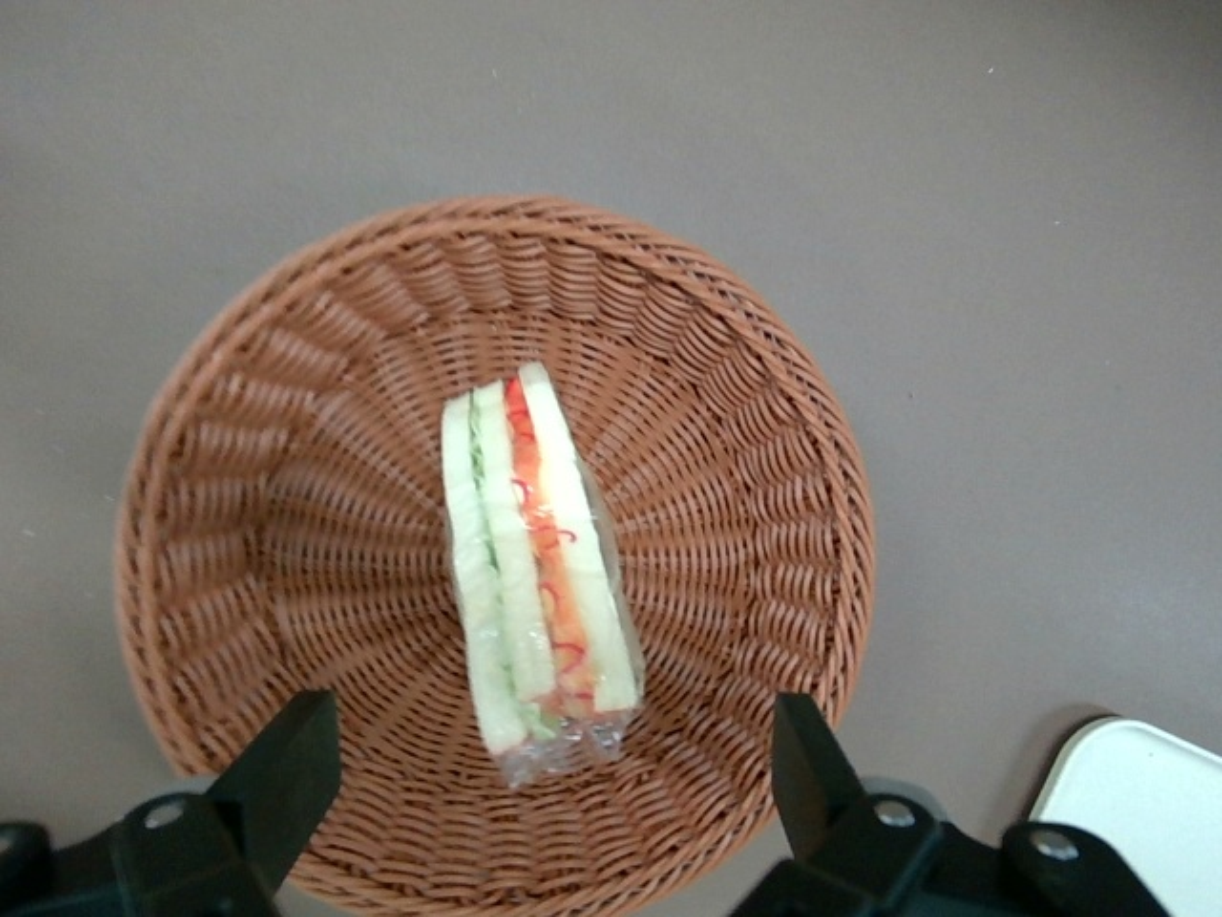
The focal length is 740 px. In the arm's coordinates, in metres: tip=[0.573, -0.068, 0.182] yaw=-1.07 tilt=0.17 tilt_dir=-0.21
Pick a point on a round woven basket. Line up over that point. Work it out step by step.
Round woven basket: pixel (766, 400)
Going straight down, the gripper lands at: (553, 632)
Gap right in the image ≈ 0.091 m
Gap up in the image ≈ 0.074 m
Image right, in the arm's axes = (cos(yaw), sin(yaw)) = (cos(-1.07), sin(-1.07)) = (0.480, -0.877)
Image up, in the arm's axes = (-sin(yaw), cos(yaw)) = (0.877, 0.480)
Move = gap right × image right + gap up × image up = 0.091 × (0.480, -0.877) + 0.074 × (0.877, 0.480) = (0.109, -0.044) m
Goal = tip + move = (0.573, -0.068) + (0.109, -0.044) = (0.682, -0.112) m
Length of the move = √(0.109² + (-0.044)²) = 0.118 m
Already lined up (within 0.02 m)? 0.118 ≥ 0.02, so no
